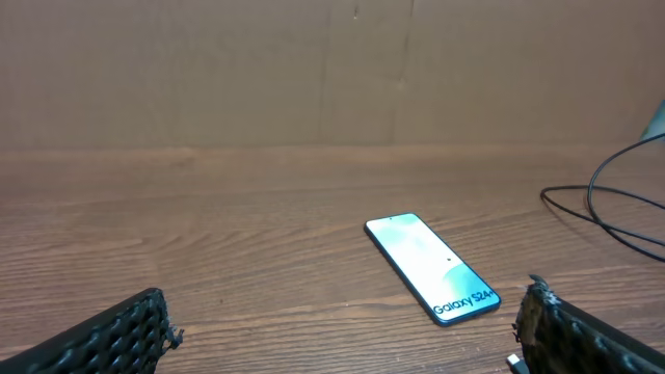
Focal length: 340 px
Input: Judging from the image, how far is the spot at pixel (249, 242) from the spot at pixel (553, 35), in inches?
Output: 27.1 inches
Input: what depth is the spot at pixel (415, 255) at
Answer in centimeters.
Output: 37.1 centimeters
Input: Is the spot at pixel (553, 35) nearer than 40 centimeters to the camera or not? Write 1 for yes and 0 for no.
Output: 0
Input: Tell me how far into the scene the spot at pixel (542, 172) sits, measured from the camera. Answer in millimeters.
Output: 612 millimeters
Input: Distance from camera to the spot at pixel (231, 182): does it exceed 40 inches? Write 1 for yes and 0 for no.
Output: 0
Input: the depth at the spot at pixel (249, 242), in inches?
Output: 14.8 inches
